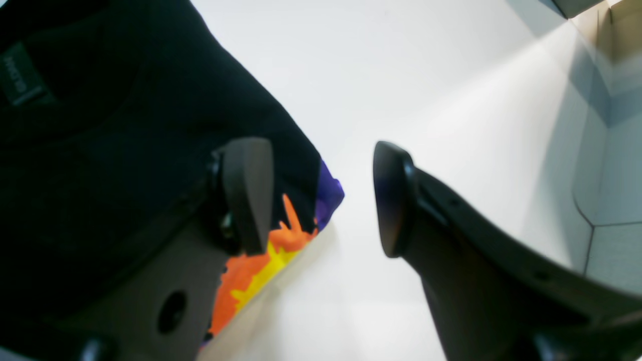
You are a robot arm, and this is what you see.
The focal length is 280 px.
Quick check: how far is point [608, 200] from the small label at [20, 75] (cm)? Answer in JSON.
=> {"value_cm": 63}
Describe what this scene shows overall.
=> A piece of dark fabric with a colourful edge lies on a plain white surface, filling much of the left side. Two blurry dark gripper fingers reach in from the bottom, with one over the fabric and the other over the bare surface. Pale upright panels and some shadows are visible on the right.
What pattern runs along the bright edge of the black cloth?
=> Flame-like shapes
